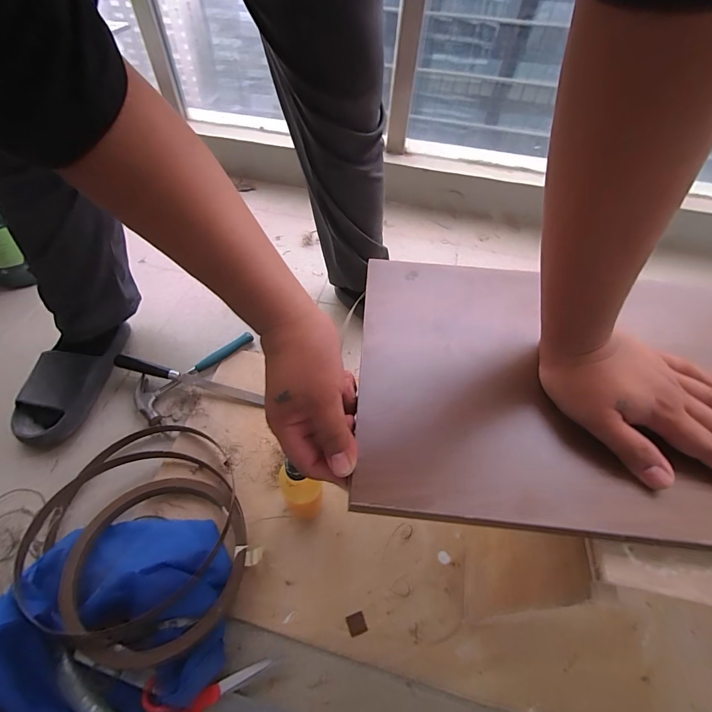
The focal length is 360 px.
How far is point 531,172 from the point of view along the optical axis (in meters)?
0.974

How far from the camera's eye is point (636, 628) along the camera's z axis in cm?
51.0

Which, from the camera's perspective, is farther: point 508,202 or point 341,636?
point 508,202

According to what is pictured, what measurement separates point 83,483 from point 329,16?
0.717 m

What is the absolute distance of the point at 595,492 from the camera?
0.283 meters

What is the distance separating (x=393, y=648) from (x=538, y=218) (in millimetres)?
990

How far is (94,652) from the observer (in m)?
0.432

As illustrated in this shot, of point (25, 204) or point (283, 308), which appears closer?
point (283, 308)

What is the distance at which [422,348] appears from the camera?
349 mm

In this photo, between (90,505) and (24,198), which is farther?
(90,505)

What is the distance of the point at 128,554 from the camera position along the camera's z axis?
45.7 centimetres

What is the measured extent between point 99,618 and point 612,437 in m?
0.589

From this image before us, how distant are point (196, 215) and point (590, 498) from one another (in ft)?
1.169

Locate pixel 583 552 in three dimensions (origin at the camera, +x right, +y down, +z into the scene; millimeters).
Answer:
(172, 149, 292)

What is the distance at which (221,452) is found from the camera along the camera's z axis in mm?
596

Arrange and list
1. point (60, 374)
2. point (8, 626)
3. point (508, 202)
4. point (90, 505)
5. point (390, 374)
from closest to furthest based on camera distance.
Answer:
point (390, 374), point (8, 626), point (90, 505), point (60, 374), point (508, 202)

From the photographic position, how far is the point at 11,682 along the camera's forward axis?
385 mm

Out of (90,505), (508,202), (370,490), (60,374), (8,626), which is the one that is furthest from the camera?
(508,202)

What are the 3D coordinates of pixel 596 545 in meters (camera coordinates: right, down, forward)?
(0.174, 0.137, 0.279)

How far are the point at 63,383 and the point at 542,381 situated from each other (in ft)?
2.406

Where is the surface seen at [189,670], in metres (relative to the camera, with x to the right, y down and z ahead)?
(-0.195, 0.365, 0.429)

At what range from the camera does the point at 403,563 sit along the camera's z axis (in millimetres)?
544

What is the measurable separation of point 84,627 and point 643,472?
606mm
